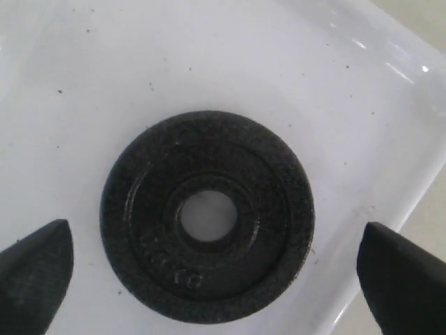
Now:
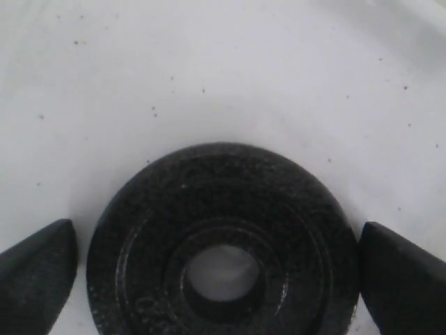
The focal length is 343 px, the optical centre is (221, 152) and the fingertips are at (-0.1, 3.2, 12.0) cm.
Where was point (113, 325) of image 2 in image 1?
[122, 256]
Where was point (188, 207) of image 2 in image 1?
[180, 161]
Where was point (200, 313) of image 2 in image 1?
[191, 246]
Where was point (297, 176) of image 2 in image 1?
[265, 135]
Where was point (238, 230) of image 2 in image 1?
[220, 178]
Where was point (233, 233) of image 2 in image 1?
[216, 180]
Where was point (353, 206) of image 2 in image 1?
[308, 162]
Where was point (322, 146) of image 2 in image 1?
[284, 114]
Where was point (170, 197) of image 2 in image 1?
[166, 152]
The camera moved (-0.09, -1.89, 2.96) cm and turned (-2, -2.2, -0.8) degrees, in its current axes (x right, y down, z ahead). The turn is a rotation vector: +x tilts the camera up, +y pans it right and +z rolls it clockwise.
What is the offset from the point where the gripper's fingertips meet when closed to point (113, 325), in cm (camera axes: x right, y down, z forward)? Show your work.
In image 1: (122, 256)
Lens distortion: small
With the camera's turn undone = (122, 256) rotated by (2, 2.2, 0.8) degrees = (136, 241)
Parallax in y = 241 - 325 = -84 px
Pixels from centre = 241 - 152 = 89 px
Depth = (focal length * move down - pixels from centre * move ahead) / parallax = (343 * (-1.89) - 89 * 2.96) / (-84) = (-648.27 - 263.44) / (-84) = -911.71 / (-84) = 10.9 cm
Right of the camera = (x - centre x) * depth / focal length = (113 - 221) * 10.9 / 343 = -3.4 cm
Down from the camera = (y - centre y) * depth / focal length = (325 - 152) * 10.9 / 343 = 5.5 cm
From the fingertips = (right, down, depth) - fingertips = (-3.4, 5.5, 10.9) - (-0.1, 3.2, 12.0) = (-3.3, 2.3, -1.1) cm
If I closed now, would that point be between the fingertips? maybe
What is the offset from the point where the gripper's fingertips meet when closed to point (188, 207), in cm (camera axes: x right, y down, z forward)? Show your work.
In image 1: (180, 161)
Lens distortion: small
With the camera's turn undone = (180, 161) rotated by (2, 2.2, 0.8) degrees = (193, 149)
Parallax in y = 149 - 207 = -58 px
Pixels from centre = 149 - 152 = -3 px
Depth = (focal length * move down - pixels from centre * move ahead) / parallax = (343 * (-1.89) - (-3) * 2.96) / (-58) = (-648.27 - (-8.88)) / (-58) = -639.39 / (-58) = 11.0 cm
Right of the camera = (x - centre x) * depth / focal length = (188 - 221) * 11.0 / 343 = -1.1 cm
Down from the camera = (y - centre y) * depth / focal length = (207 - 152) * 11.0 / 343 = 1.8 cm
From the fingertips = (right, down, depth) - fingertips = (-1.1, 1.8, 11.0) - (-0.1, 3.2, 12.0) = (-1.0, -1.4, -1.0) cm
If I closed now, would that point be between the fingertips? maybe
